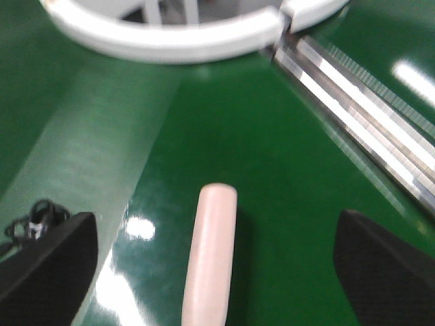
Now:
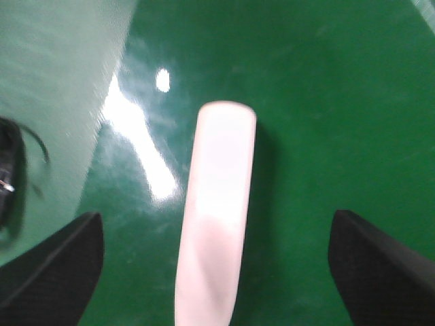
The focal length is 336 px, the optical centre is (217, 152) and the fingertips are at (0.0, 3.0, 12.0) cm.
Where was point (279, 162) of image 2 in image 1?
[254, 235]
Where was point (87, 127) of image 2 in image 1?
[115, 214]
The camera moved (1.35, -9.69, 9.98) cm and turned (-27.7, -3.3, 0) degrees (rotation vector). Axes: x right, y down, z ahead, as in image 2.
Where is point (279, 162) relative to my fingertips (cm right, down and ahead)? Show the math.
Match in image 1: (254, 235)
Lens distortion: small
Corrected for the turn = (254, 235) rotated by (27.7, 3.3, 0) degrees = (274, 69)
Parallax in y = 69 − 162 = -93 px
Pixels from centre = 69 − 152 = -83 px
Depth = (focal length × move down − pixels from centre × move ahead) ÷ parallax = (336 × (-9.69) − (-83) × 9.98) ÷ (-93) = (-3255.84 − (-828.34)) ÷ (-93) = -2427.5 ÷ (-93) = 26.1 cm
Right of the camera = (x − centre x) × depth ÷ focal length = (279 − 217) × 26.1 ÷ 336 = 4.8 cm
Down from the camera = (y − centre y) × depth ÷ focal length = (162 − 152) × 26.1 ÷ 336 = 0.8 cm
From the fingertips = (right, down, depth) − fingertips = (4.8, 0.8, 26.1) − (0.0, 3.0, 12.0) = (4.8, -2.2, 14.1) cm
Would the fingertips close on that exact spot? no
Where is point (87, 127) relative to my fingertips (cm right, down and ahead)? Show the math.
Match in image 1: (115, 214)
Lens distortion: small
Corrected for the turn = (115, 214) rotated by (27.7, 3.3, 0) degrees = (133, 48)
Parallax in y = 48 − 127 = -79 px
Pixels from centre = 48 − 152 = -104 px
Depth = (focal length × move down − pixels from centre × move ahead) ÷ parallax = (336 × (-9.69) − (-104) × 9.98) ÷ (-79) = (-3255.84 − (-1037.92)) ÷ (-79) = -2217.92 ÷ (-79) = 28.1 cm
Right of the camera = (x − centre x) × depth ÷ focal length = (87 − 217) × 28.1 ÷ 336 = -10.9 cm
Down from the camera = (y − centre y) × depth ÷ focal length = (127 − 152) × 28.1 ÷ 336 = -2.1 cm
From the fingertips = (right, down, depth) − fingertips = (-10.9, -2.1, 28.1) − (0.0, 3.0, 12.0) = (-10.9, -5.1, 16.1) cm
Would the fingertips close on that exact spot? no
